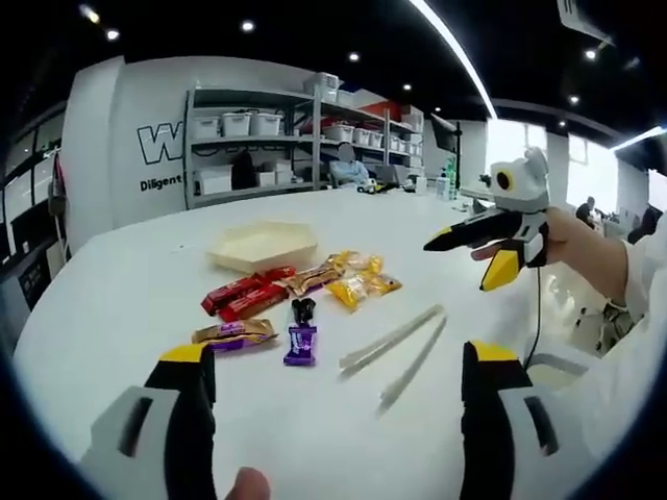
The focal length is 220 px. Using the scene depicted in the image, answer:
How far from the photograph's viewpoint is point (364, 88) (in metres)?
3.266

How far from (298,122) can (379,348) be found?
3.201 m

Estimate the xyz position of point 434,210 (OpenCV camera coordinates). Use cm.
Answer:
(39.5, -16.0, 84.0)

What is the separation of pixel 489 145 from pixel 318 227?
513.8 cm

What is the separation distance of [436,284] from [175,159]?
2722 mm

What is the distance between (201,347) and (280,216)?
2.041ft

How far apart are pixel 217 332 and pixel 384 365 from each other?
0.151m

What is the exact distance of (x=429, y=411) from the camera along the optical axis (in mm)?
119

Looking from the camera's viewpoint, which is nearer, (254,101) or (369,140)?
(254,101)

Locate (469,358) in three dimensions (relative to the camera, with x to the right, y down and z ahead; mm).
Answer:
(62, 51, 81)

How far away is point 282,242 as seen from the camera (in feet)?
1.414

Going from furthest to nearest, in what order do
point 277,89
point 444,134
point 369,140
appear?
point 369,140, point 277,89, point 444,134

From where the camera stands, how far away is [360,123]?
3.321m

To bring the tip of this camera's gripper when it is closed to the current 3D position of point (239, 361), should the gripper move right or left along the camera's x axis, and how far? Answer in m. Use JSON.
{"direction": "left", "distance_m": 0.085}

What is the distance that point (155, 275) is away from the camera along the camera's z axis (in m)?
0.284

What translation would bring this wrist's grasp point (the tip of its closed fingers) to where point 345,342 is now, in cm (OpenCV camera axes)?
(0.9, 3.7, 7.1)

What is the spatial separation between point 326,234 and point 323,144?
2.649 m

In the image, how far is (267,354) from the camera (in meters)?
0.174

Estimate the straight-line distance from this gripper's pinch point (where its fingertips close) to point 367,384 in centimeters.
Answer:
6.6

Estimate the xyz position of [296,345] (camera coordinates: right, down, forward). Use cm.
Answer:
(-3.7, 8.4, 17.8)

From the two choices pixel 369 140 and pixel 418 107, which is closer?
pixel 369 140

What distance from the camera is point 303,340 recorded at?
0.606 ft

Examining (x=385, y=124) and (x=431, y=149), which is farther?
(x=431, y=149)

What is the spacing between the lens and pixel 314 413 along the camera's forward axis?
0.123 meters

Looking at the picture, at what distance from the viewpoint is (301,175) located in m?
2.815

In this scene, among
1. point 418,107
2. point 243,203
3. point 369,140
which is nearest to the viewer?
point 243,203

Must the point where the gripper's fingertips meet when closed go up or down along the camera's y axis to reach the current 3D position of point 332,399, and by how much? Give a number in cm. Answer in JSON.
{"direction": "down", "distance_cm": 6.1}
